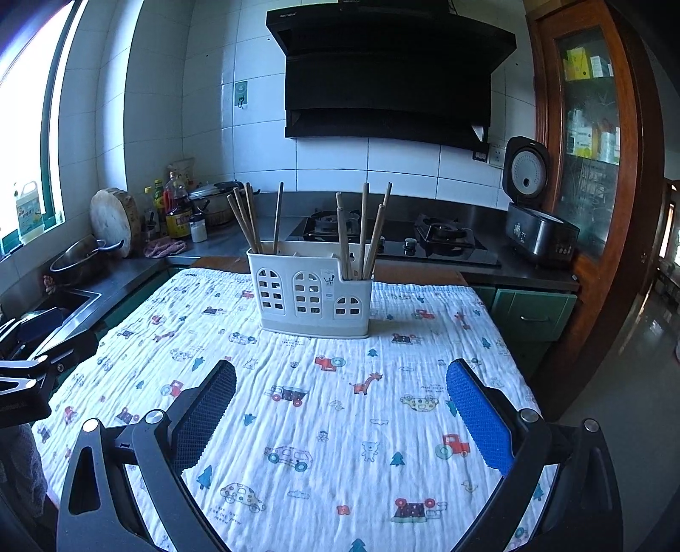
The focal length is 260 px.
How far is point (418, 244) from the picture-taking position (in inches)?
35.64

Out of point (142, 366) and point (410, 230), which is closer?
point (142, 366)

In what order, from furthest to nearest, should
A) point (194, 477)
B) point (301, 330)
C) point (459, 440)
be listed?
point (301, 330) > point (459, 440) > point (194, 477)

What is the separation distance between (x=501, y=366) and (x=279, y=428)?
0.353 metres

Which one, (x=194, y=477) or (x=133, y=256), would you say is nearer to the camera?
(x=194, y=477)

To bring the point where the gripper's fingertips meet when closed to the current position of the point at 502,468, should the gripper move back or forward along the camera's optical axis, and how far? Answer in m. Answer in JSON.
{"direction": "back", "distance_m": 0.075}

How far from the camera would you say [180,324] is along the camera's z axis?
0.452 metres

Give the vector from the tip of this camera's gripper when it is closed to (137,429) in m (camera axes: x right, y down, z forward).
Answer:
(-0.063, 0.007, -0.075)

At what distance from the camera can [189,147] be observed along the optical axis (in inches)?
43.18

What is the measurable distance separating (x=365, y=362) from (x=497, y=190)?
3.811ft

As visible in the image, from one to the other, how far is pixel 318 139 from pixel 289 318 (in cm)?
96.3

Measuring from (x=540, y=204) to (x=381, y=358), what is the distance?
1.128 m

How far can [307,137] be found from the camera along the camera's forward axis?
3.454 ft

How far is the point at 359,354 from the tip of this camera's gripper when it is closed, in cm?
28.2

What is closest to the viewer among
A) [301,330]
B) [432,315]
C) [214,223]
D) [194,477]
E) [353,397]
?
[194,477]

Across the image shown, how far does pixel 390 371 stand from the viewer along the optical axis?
14.40 inches

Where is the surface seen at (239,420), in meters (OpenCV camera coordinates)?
(-0.124, 0.164, 0.283)

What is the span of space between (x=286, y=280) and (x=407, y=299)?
10.79 inches

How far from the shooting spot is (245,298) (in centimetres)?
54.3

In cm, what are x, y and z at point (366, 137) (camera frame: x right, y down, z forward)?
(12.5, -68.0, 102.7)

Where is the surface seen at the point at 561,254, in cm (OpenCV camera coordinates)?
(84.1, -13.1, 71.7)

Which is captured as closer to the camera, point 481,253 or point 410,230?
point 481,253

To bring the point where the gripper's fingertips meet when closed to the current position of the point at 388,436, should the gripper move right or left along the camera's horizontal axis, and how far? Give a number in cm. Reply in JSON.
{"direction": "right", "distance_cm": 5.7}

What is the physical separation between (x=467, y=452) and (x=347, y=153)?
46.08 inches

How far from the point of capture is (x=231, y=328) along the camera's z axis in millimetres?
451

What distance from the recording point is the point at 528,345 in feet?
2.675

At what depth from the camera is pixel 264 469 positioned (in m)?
0.226
